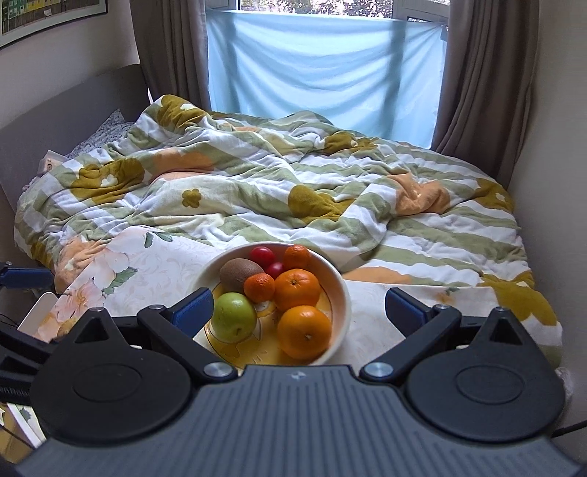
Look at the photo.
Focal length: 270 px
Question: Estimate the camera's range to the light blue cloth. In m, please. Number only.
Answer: 1.207

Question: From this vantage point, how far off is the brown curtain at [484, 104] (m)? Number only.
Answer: 0.951

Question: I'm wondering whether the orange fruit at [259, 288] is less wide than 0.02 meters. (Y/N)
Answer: N

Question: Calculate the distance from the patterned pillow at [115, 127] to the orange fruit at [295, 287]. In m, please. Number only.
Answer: 1.396

